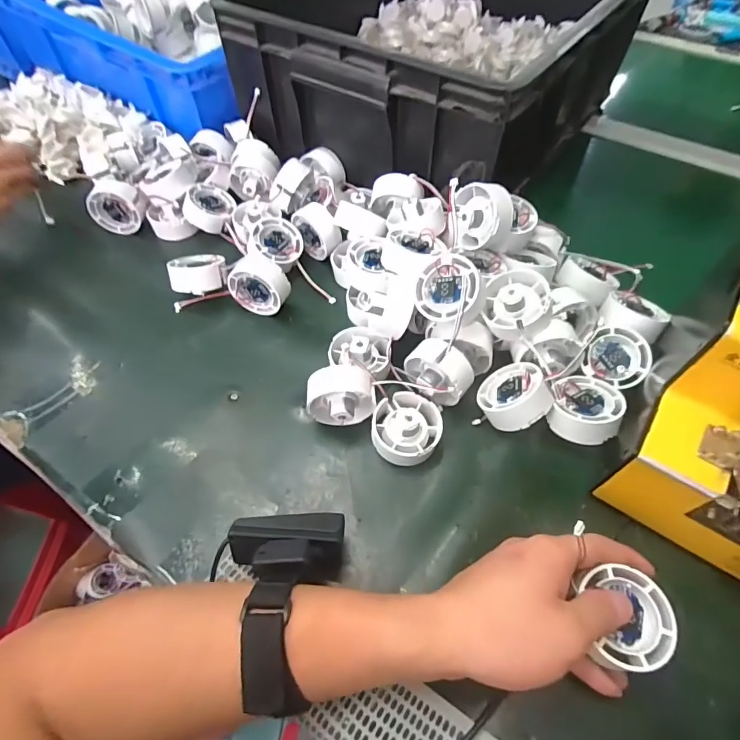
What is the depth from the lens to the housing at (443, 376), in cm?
36.5
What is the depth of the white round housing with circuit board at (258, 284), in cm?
43.2
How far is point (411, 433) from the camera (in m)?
0.34
